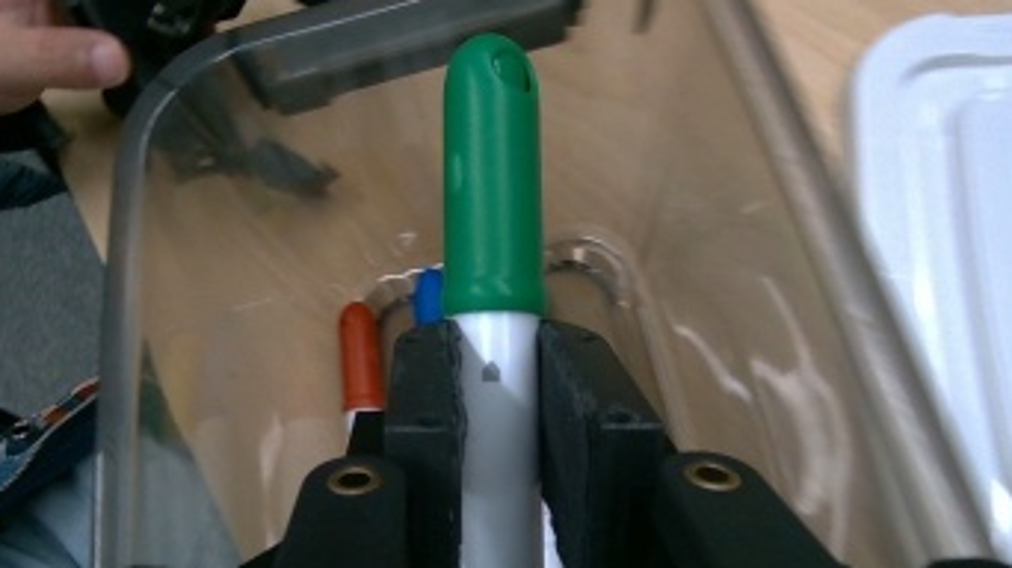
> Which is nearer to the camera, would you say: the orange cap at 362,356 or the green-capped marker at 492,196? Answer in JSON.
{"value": "green-capped marker"}
